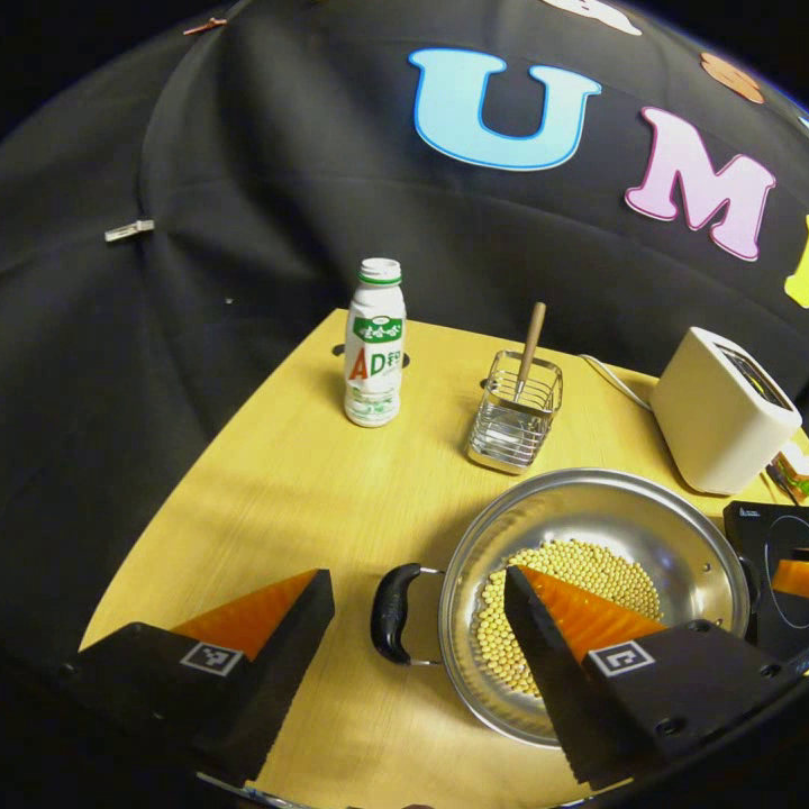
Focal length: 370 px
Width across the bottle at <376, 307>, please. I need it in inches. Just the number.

2

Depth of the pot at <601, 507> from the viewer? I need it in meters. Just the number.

0.30

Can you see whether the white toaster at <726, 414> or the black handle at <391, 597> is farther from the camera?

white toaster

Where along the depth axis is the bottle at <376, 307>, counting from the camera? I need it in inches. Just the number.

12

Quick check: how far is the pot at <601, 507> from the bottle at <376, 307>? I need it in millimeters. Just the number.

293

